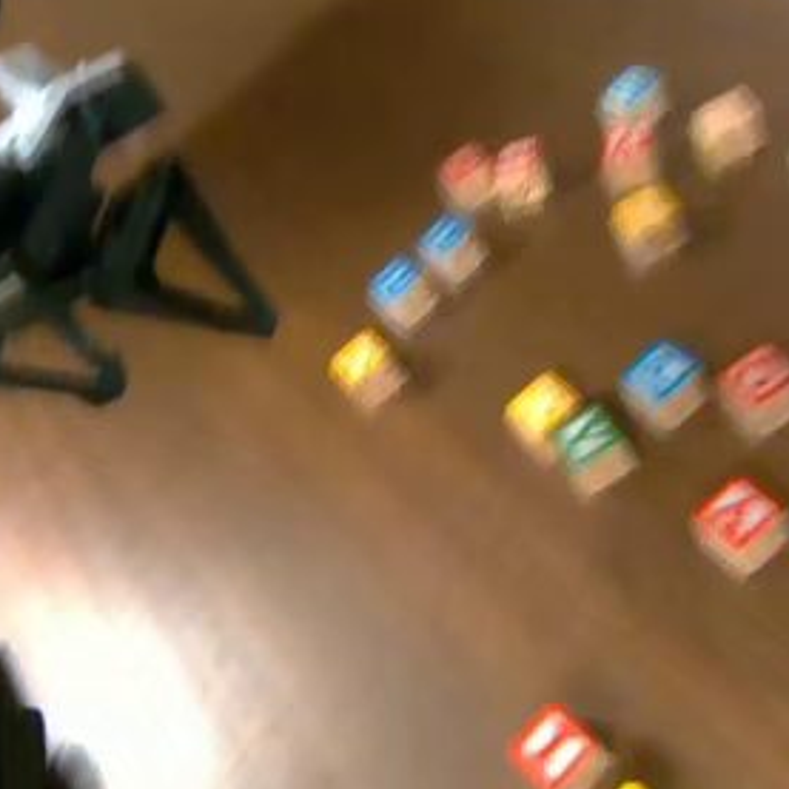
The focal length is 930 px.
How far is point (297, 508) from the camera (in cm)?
58.8
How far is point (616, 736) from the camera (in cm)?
43.3
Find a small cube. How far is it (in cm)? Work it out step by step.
Position in the image: (662, 380)
Opposite edges: (637, 359), (691, 413)
Apparent span = sqrt((691 - 637)^2 + (413 - 359)^2) = 76 px
Physical span: about 4.2 cm
Depth = focal length * physical span / apparent span = 930 * 4.2 / 76 = 51.4 cm
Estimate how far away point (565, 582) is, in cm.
48.6
